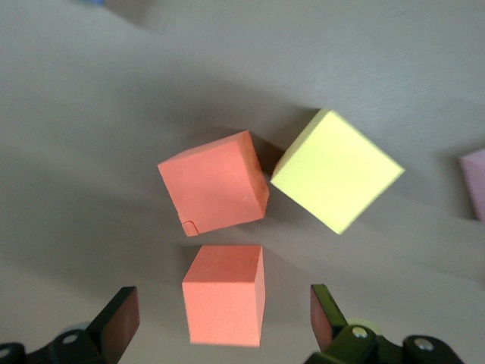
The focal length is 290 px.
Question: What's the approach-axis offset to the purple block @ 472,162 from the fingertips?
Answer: I'd say 6 cm.

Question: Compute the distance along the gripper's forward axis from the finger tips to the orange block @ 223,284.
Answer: The orange block @ 223,284: 6 cm.

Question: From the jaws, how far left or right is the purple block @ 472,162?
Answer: About 18 cm right, I think.

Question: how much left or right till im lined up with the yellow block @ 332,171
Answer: 7 cm right, roughly.

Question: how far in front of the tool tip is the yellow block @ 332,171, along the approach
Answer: 3 cm more.

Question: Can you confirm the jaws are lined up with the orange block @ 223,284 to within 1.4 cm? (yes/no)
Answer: No

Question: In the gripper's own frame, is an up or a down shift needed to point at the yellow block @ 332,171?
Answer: Shift up.

